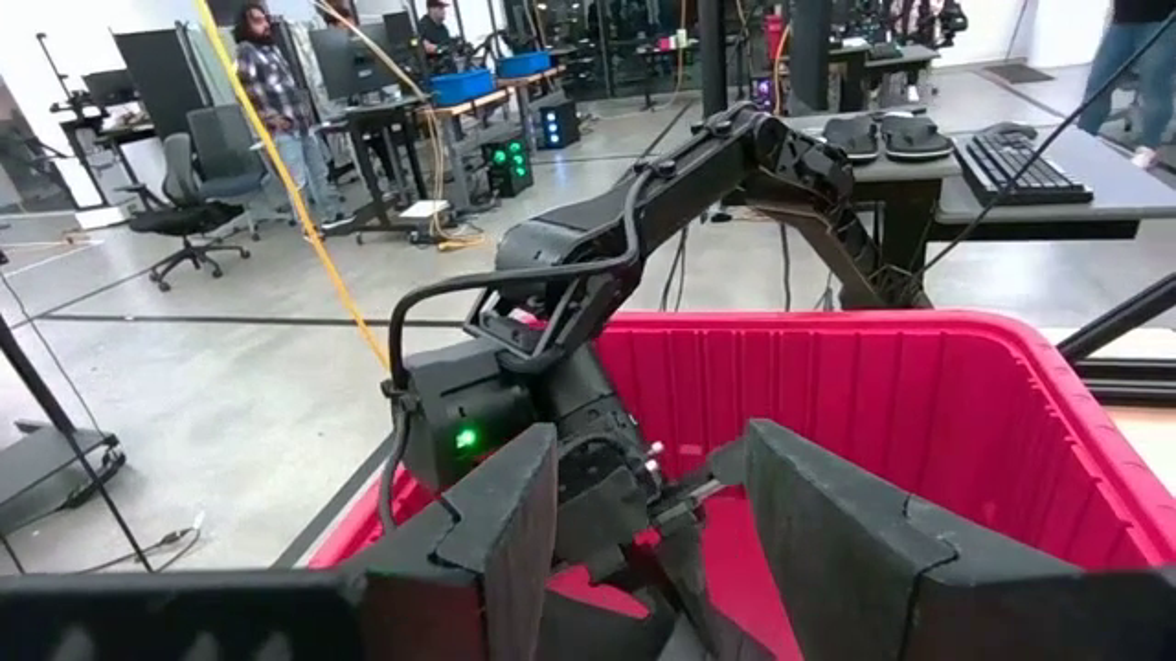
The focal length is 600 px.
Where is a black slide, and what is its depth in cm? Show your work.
Pixel: (915, 144)
Edges: (884, 137), (945, 137)
Size in pixels = 945 - 884 = 61 px
True size ≈ 11.8 cm
Depth = focal length × true size / size in pixels = 600 × 11.8 / 61 = 116.1 cm
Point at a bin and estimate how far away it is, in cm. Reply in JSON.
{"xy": [941, 395], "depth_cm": 48.8}
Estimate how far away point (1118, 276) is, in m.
2.620
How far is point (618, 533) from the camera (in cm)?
31.3
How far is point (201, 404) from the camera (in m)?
2.717
